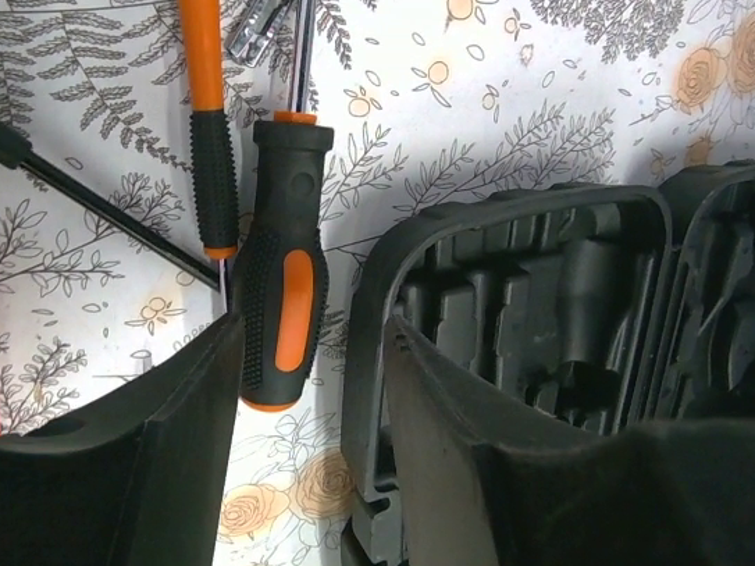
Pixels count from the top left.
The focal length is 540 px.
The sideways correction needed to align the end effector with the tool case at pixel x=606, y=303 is 13.3 centimeters to the right.
